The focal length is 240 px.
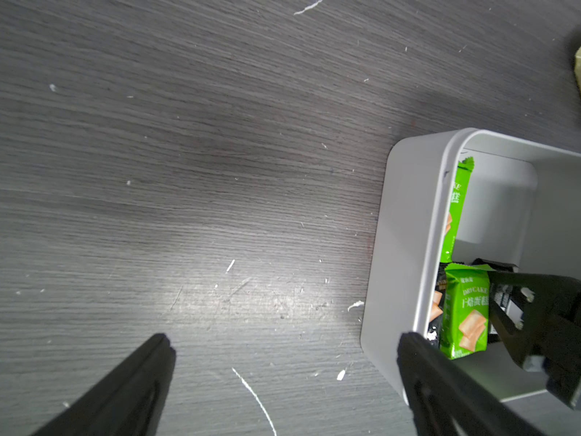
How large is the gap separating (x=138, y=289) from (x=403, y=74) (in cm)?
24.2

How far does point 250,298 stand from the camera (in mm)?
179

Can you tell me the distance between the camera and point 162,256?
154mm

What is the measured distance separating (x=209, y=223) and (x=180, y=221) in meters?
0.018

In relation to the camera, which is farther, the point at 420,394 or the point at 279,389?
the point at 279,389

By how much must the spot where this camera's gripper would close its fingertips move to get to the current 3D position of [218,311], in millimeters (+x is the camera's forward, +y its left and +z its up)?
(76, 46, -13)

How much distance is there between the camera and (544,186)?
252mm

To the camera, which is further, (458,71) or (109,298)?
(458,71)

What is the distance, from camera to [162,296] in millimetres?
157

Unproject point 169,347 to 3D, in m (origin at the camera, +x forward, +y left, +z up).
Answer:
(0.100, 0.051, -0.051)

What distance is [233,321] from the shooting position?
177 millimetres

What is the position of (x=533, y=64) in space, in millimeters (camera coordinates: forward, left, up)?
(242, -230, 137)

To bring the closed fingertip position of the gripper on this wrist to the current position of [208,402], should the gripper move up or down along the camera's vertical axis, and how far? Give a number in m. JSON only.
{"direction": "down", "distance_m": 0.079}

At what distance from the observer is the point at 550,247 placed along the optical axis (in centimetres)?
24.3

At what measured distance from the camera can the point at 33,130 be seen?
0.122m

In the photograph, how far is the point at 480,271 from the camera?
8.24 inches

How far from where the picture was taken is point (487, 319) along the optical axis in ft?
0.686

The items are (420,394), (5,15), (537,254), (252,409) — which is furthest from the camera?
(537,254)

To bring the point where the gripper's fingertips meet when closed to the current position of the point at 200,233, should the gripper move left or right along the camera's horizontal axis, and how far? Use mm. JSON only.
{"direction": "left", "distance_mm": 55}

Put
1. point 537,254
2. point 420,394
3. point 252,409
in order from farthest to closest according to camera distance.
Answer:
point 537,254 → point 252,409 → point 420,394

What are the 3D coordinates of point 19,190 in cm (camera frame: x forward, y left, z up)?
(12.4, 14.8, 1.4)

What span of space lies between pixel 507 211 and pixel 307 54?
24.0cm

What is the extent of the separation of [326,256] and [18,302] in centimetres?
19.6

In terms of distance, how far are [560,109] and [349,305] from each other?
0.957 ft

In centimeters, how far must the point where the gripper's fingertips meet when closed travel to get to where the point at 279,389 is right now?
13.0

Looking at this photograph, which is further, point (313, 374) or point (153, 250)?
point (313, 374)

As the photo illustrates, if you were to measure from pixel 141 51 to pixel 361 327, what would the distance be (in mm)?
245
